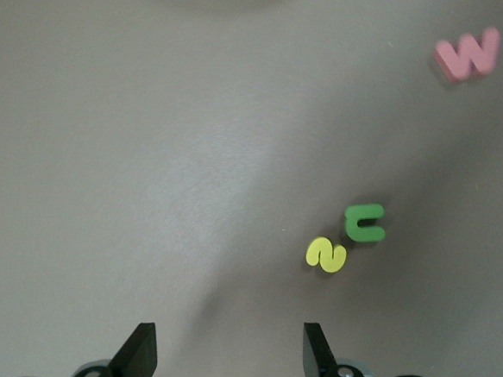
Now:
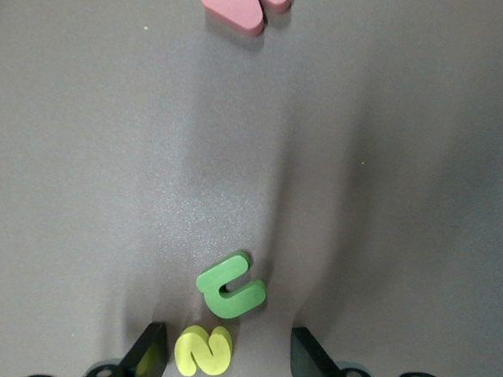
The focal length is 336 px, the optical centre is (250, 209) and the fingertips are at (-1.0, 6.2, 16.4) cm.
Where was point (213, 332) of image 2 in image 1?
[339, 245]
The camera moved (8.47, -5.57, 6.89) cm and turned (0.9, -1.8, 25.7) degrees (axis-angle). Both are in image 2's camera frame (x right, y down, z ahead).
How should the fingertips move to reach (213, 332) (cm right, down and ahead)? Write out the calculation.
Same point in image 1: (339, 245)
Lens distortion: small
With the camera's turn undone = (339, 245) rotated by (-0.9, 1.8, -25.7) degrees = (358, 206)
Parallax in x = 358 - 213 = 145 px
Pixels from centre = 358 - 250 = 108 px
Depth = (focal length · move right - pixels from centre · move ahead) / parallax = (336 · 8.47 - 108 · 6.89) / 145 = (2845.92 - 744.12) / 145 = 2101.8 / 145 = 14.5 cm
Right of the camera = (x - centre x) · depth / focal length = (213 - 250) · 14.5 / 336 = -1.6 cm
Down from the camera = (y - centre y) · depth / focal length = (332 - 209) · 14.5 / 336 = 5.3 cm
From the fingertips = (right, down, depth) - fingertips = (-1.6, 5.3, 14.5) - (-1.0, 6.2, 16.4) = (-0.6, -0.9, -1.9) cm
Between the fingers? maybe
